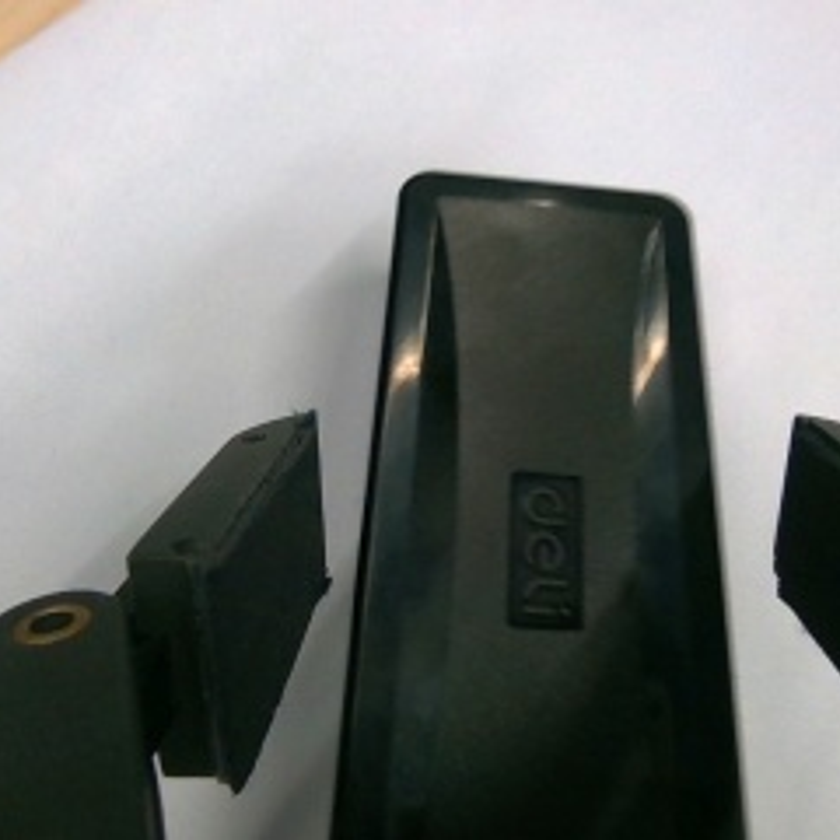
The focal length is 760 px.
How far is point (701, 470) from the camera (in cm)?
9.8
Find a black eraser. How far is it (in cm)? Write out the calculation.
Pixel: (540, 526)
Edges: (365, 507), (715, 507)
Apparent span = 715 − 365 = 350 px
True span ≈ 4.4 cm
Distance = focal length × true span ÷ apparent span = 760 × 4.4 ÷ 350 = 9.6 cm
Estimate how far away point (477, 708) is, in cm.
8.4
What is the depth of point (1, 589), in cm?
12.3
